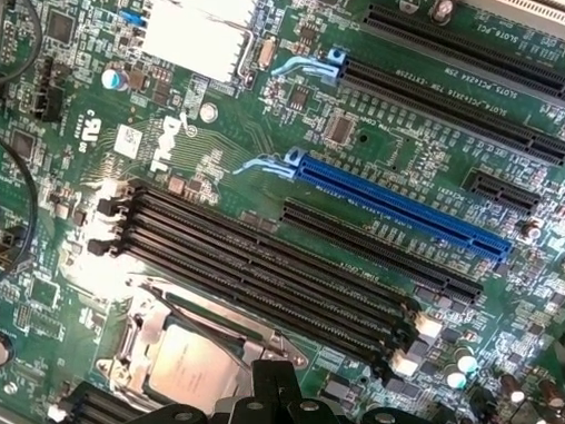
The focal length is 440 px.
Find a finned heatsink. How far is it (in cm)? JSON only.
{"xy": [201, 35], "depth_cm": 17.4}
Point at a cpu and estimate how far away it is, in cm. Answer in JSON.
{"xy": [185, 363], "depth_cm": 22.2}
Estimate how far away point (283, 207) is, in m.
0.185
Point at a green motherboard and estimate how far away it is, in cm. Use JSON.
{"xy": [217, 150], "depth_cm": 19.5}
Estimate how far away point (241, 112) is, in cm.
18.8
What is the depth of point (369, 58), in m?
0.171
